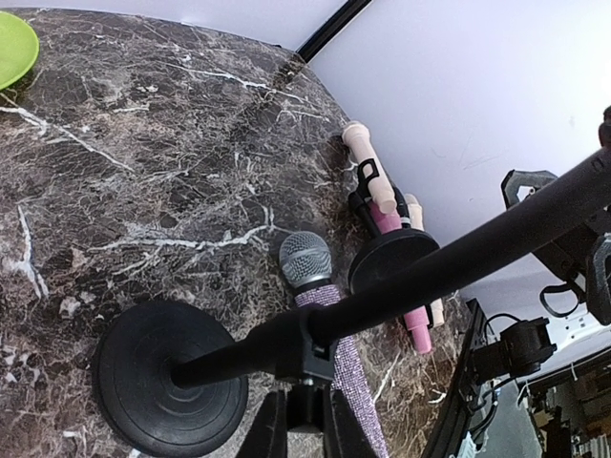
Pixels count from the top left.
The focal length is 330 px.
* **Euclidean distance to the microphone at (304, 250) from fingertips:** 0.202 meters
